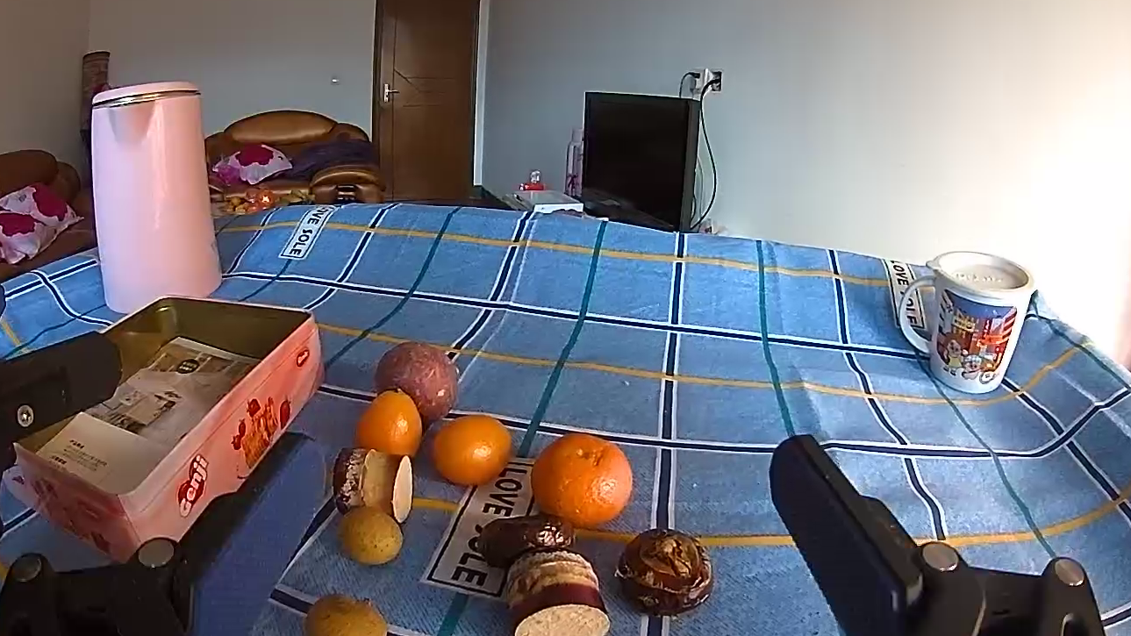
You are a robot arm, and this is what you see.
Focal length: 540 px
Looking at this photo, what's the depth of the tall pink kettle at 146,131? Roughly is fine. 37 centimeters or so.
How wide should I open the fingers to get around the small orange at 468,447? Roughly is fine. I'd say 4 centimeters.
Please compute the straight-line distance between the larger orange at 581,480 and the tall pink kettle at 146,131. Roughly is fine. Estimated: 46 centimeters.
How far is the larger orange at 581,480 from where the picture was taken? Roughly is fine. Its depth is about 22 centimeters.
